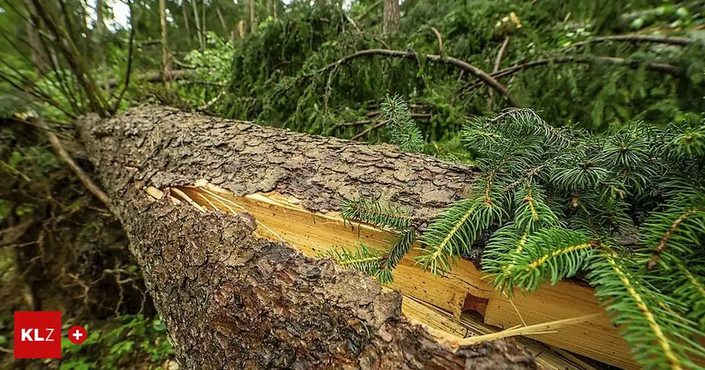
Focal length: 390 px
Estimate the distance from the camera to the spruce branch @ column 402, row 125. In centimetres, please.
92 cm
